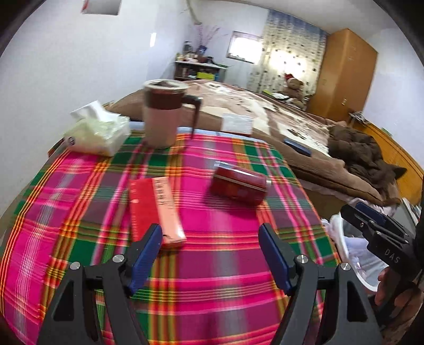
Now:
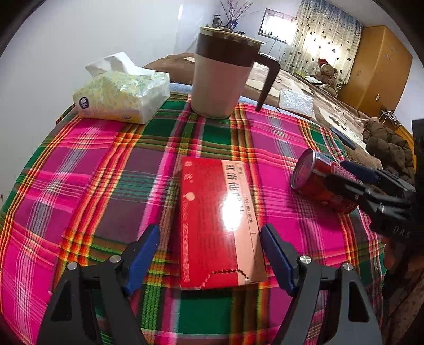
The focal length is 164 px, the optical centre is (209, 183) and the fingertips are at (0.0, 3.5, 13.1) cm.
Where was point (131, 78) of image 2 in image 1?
[102, 124]
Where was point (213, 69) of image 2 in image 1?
[154, 115]
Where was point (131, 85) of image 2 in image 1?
[102, 130]
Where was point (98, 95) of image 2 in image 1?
[81, 136]
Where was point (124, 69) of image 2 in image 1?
[97, 116]
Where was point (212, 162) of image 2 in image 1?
[147, 180]
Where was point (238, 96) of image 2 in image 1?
[176, 130]
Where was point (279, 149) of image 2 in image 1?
[205, 165]
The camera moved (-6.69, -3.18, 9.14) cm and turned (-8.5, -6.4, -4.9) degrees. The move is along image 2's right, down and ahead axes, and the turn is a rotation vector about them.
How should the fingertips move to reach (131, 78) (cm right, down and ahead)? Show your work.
In image 1: (102, 124)
Lens distortion: too large to triangulate
Depth by eye: about 16.6 cm
Right of the camera: about -10.4 cm
Down from the camera: about -14.0 cm
From the fingertips = (right, down, depth) - fingertips = (-10.4, -14.0, 16.6) - (0.0, 3.5, 13.1) = (-10.4, -17.5, 3.5) cm
Would the fingertips close on that exact spot? no
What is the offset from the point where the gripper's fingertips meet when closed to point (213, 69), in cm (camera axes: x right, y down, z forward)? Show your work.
In image 1: (154, 115)
Lens distortion: too large to triangulate
Depth by eye: about 17.0 cm
Right of the camera: about 0.5 cm
Down from the camera: about -14.5 cm
From the fingertips = (right, down, depth) - fingertips = (0.5, -14.5, 17.0) - (0.0, 3.5, 13.1) = (0.5, -18.0, 3.9) cm
Would the fingertips close on that exact spot? no
